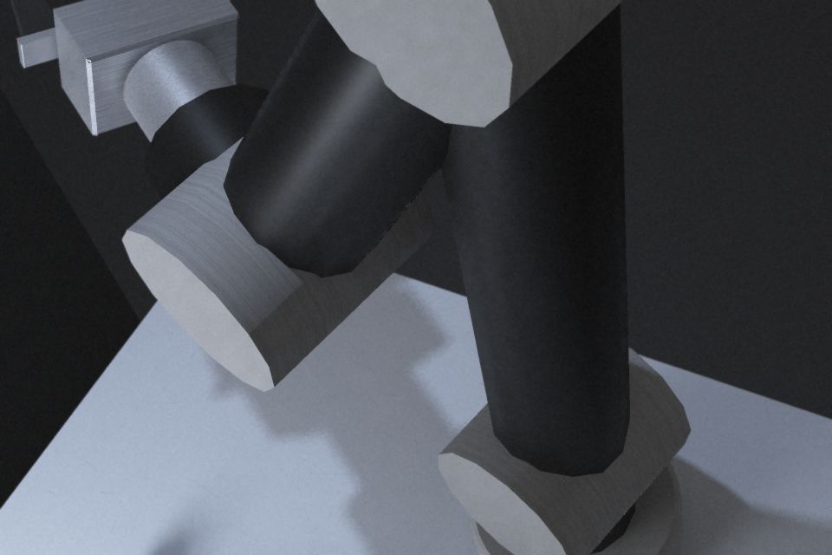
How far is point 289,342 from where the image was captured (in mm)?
605

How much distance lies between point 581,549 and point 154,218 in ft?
1.007

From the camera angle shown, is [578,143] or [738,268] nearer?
[578,143]

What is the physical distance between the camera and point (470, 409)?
93.0 centimetres

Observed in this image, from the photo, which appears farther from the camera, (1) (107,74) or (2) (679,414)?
(2) (679,414)

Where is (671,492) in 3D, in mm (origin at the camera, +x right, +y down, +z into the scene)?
(159, 134, 825)

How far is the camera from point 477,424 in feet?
2.495

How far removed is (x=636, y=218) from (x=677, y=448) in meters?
1.317

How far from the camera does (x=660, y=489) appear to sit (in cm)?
82.7

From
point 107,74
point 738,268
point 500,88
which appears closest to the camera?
point 500,88

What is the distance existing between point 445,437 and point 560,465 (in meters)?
0.211

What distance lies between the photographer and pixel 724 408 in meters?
0.893

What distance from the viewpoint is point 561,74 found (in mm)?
477

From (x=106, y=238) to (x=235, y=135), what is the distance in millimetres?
1680

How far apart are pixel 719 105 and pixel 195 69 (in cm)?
163.5

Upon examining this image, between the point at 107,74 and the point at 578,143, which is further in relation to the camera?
the point at 107,74

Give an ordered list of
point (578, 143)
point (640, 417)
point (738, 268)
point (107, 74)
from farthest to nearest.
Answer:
point (738, 268), point (640, 417), point (107, 74), point (578, 143)

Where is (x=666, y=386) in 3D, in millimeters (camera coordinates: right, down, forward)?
(143, 62, 757)

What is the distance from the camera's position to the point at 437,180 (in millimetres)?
2194

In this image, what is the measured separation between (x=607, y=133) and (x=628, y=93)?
175.4 cm

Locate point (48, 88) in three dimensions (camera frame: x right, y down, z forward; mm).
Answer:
(-702, -359, 2520)

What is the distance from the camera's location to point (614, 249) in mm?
587

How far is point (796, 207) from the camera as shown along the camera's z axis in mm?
2024
